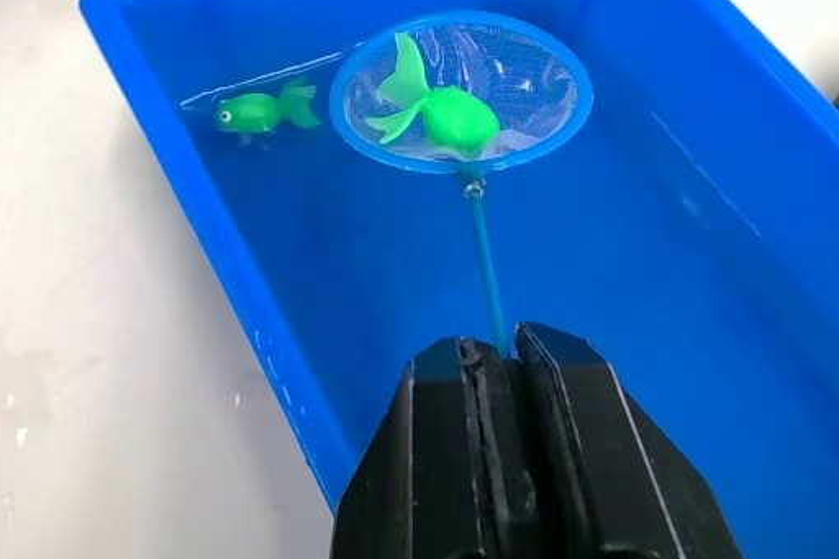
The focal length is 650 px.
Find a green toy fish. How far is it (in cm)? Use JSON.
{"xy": [248, 113], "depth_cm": 24.0}
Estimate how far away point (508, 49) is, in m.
0.187
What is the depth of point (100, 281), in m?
0.243
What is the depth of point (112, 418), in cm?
22.0
